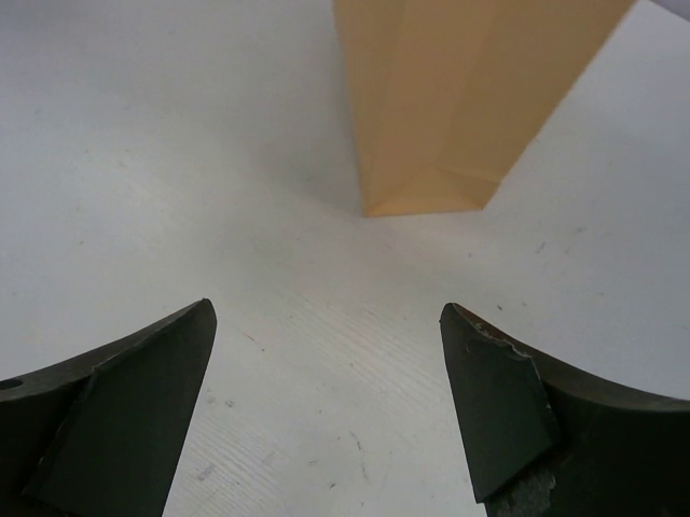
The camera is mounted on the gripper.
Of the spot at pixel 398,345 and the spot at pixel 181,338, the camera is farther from the spot at pixel 398,345.
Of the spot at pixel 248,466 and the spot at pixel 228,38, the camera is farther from the spot at pixel 228,38.
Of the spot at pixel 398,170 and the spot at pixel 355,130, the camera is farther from the spot at pixel 355,130.
